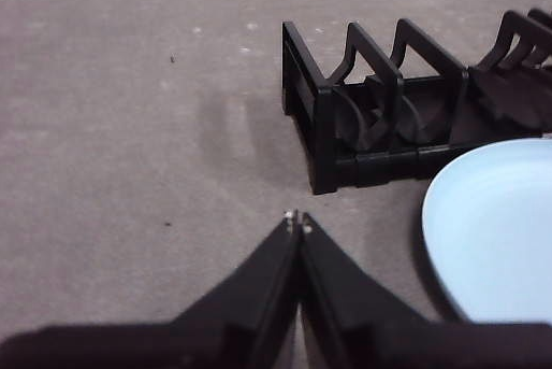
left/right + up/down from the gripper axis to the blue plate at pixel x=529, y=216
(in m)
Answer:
right 0.15 metres, then down 0.09 metres
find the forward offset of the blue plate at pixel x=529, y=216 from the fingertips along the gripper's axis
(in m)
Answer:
0.16 metres
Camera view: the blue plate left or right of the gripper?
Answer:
right
